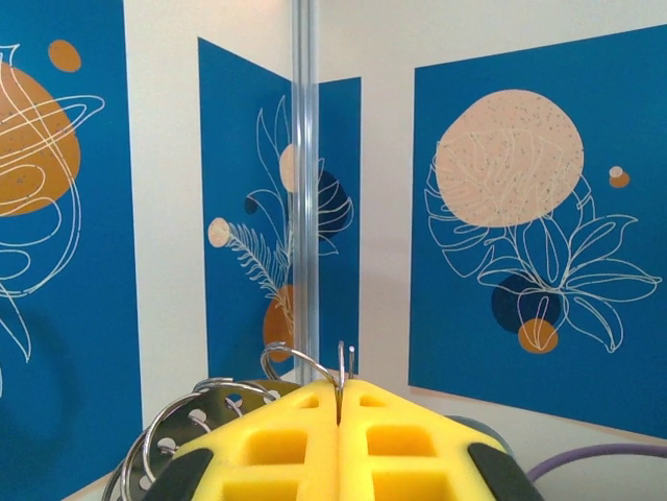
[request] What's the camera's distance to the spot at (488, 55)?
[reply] Depth: 70.6 cm.
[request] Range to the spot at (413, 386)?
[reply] It's 81.2 cm away.
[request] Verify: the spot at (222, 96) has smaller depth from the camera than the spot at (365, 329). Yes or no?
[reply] Yes.
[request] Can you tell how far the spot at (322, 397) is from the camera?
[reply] Looks like 8.2 cm.
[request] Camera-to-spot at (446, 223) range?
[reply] Its depth is about 76.0 cm.
